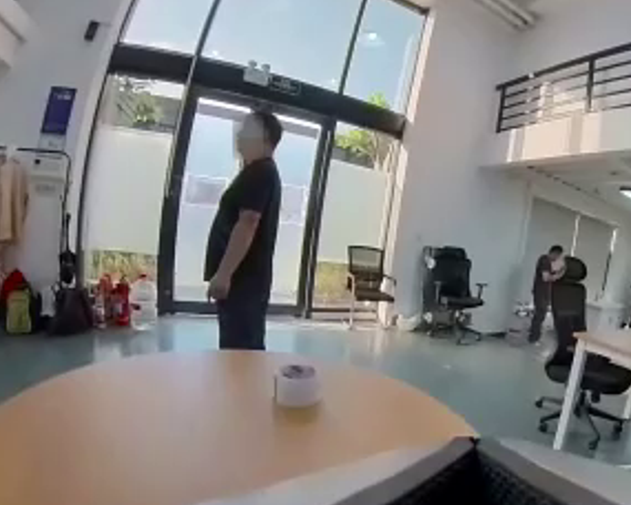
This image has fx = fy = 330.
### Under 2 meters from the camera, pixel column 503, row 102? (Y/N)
N

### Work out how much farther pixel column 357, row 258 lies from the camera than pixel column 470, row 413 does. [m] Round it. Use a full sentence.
Pixel column 357, row 258 sits deeper in the scene than pixel column 470, row 413, by 2.3 meters.

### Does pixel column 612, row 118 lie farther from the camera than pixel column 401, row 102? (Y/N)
N

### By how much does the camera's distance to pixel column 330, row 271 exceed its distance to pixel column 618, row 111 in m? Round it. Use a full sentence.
Taking pixel column 618, row 111 as the reference, pixel column 330, row 271 is farther away by 2.2 meters.

